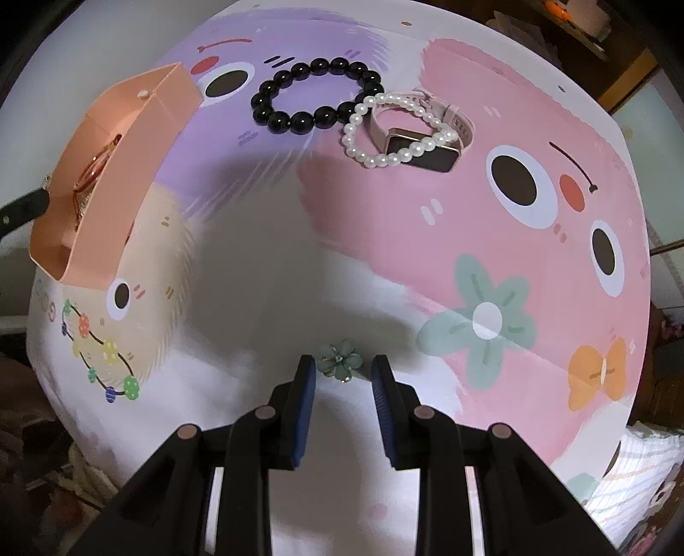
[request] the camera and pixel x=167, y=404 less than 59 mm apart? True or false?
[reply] False.
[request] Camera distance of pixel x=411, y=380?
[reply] 126 mm.
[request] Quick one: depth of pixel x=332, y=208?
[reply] 136 mm.
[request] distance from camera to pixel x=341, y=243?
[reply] 134 mm.
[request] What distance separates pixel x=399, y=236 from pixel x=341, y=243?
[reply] 31 mm.
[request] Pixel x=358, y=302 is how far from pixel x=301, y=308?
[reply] 29 mm.
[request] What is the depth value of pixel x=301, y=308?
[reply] 130 mm.
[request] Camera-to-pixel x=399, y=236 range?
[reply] 134 mm.
